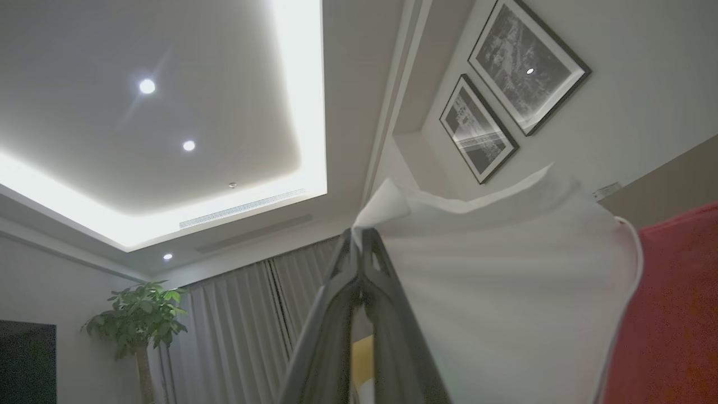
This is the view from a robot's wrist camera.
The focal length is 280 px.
Checking: how far is the surface at (122, 189) from my camera right now? Report lengths in meters. Digits only. Answer: 2.28
Find the distance between the surface at (289, 249) and the camera. Report lengths in meters. Digits only. Answer: 3.82
Does the camera see the surface at (178, 242) from a shorter distance than the surface at (613, 119)? Answer: no
Quick one: depth of the surface at (604, 129)? Report lengths in meters. Digits only. Answer: 1.12
